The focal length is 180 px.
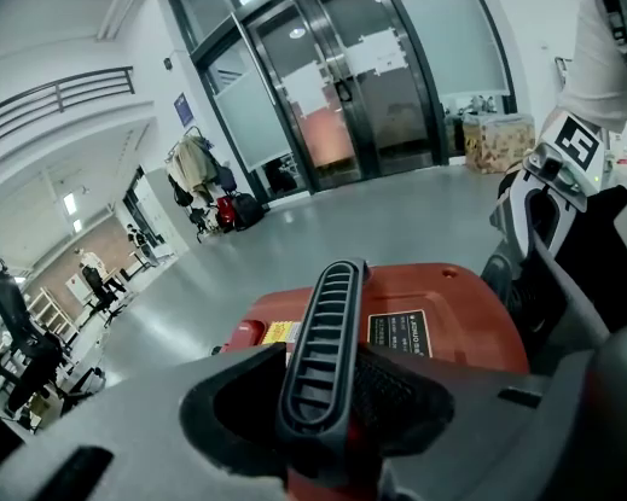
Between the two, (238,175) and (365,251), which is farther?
(238,175)

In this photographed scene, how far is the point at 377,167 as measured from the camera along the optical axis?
2.075 m

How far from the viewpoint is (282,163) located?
2490 mm

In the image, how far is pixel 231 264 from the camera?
4.924ft

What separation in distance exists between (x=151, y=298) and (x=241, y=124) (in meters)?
2.591

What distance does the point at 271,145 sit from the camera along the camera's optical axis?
234.3 cm

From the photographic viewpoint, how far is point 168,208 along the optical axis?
9.302 ft

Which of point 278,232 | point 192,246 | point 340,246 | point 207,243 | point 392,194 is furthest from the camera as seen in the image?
point 192,246

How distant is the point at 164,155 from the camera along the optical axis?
2568 mm

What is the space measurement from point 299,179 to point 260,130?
89.1 centimetres

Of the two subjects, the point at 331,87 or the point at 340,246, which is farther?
the point at 331,87

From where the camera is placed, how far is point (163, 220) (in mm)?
2973

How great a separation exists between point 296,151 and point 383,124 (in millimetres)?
1113

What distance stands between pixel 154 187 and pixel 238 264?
2.849m

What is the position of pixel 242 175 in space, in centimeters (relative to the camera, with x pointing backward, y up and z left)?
(-262.2, 117.2, 110.7)

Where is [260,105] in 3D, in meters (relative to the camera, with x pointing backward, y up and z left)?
(-2.023, 1.951, 0.710)

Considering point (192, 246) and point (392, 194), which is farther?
point (192, 246)

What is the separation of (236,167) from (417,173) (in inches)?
98.16

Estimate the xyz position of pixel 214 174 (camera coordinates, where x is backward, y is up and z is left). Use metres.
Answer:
(-2.129, 1.008, 1.299)

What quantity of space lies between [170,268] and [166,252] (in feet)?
12.097

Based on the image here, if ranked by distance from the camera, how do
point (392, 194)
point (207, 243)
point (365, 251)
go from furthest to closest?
point (207, 243) > point (392, 194) > point (365, 251)

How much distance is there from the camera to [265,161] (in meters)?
2.519

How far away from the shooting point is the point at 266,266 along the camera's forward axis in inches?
48.97
